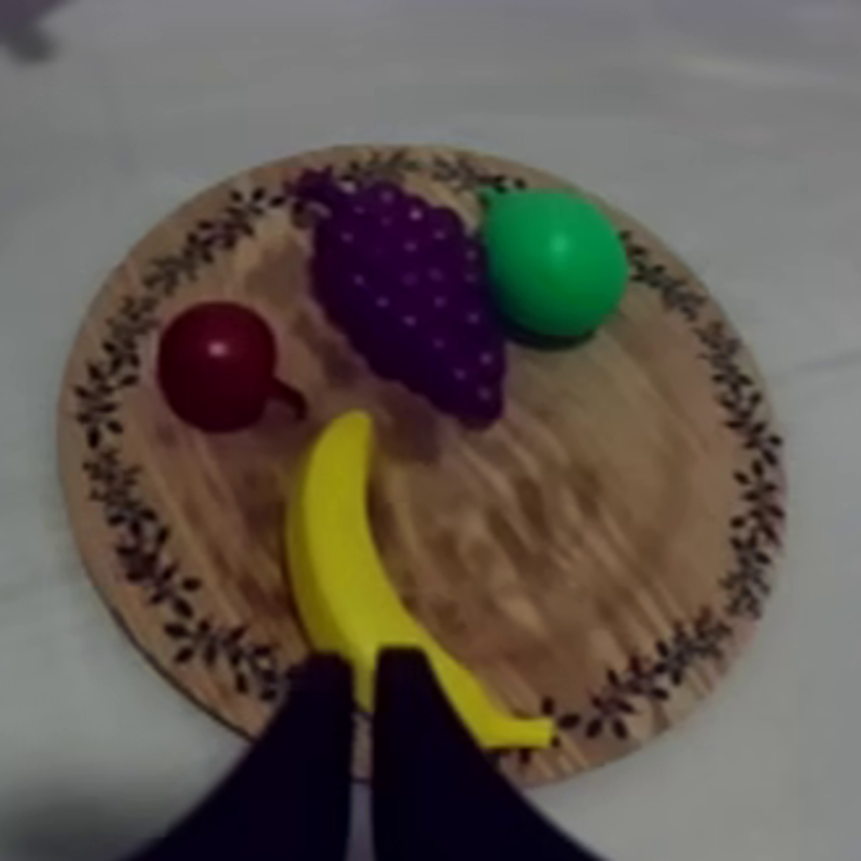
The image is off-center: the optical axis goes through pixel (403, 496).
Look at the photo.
Q: I need the 3D location of the grapes in the camera's coordinate frame (x right, y down, z forward). What is it in metres?
A: (0.004, -0.079, 0.393)
Q: Please provide the camera-relative position of the banana as an (x, y, z) triple in metres, using the convention x right, y down, z forward.
A: (-0.020, 0.024, 0.345)
Q: Tell me the coordinates of the pear in the camera's frame of reference, where the axes are x right, y down, z forward, in metres.
A: (0.063, -0.094, 0.406)
